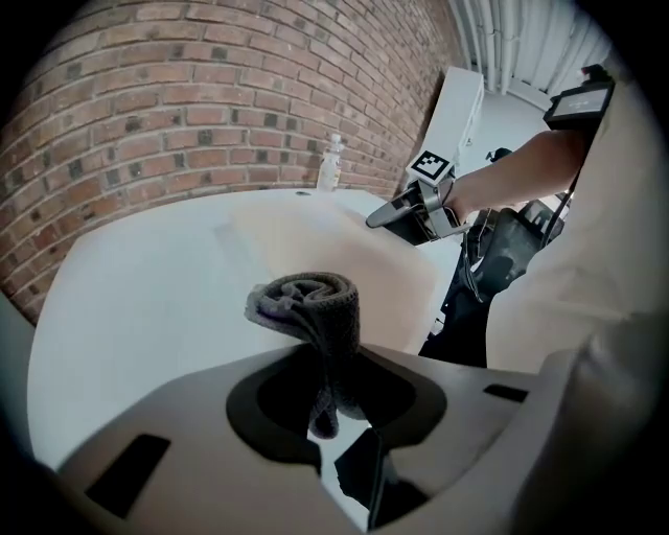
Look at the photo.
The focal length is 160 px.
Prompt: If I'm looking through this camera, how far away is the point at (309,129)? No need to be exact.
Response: 47 cm.

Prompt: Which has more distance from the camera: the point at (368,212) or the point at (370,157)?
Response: The point at (370,157).

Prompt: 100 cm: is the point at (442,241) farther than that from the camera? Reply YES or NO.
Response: NO.

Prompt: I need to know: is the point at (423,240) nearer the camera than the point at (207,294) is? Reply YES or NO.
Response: NO.

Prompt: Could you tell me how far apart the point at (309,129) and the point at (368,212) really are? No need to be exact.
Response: 39 cm.

